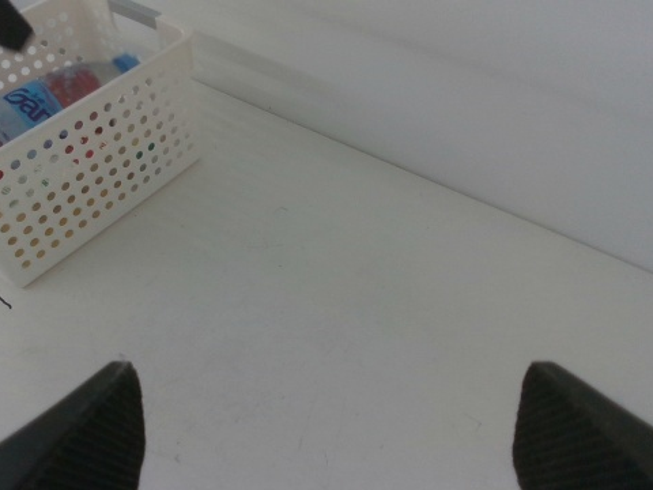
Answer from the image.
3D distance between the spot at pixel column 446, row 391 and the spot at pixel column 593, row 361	120 millimetres
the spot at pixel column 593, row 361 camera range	496 millimetres
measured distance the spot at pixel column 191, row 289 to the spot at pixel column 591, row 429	481 millimetres
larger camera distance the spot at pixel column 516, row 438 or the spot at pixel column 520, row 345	the spot at pixel column 520, row 345
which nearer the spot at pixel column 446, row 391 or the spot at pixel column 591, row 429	the spot at pixel column 591, row 429
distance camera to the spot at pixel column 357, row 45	584 millimetres
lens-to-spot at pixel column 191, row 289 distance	546 millimetres
